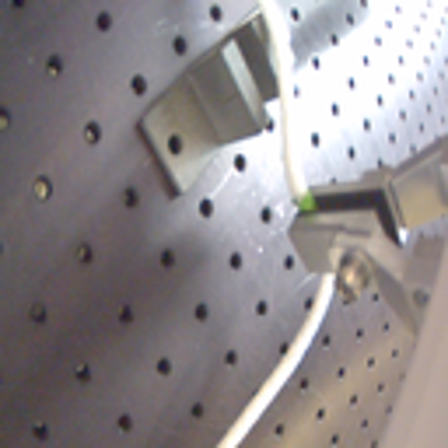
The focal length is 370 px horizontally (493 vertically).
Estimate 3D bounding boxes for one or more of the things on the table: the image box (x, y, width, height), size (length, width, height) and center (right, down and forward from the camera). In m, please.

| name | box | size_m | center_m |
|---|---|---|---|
| metal bracket | [140, 18, 136, 174] | [0.052, 0.030, 0.029] | [-0.004, -0.037, 0.149] |

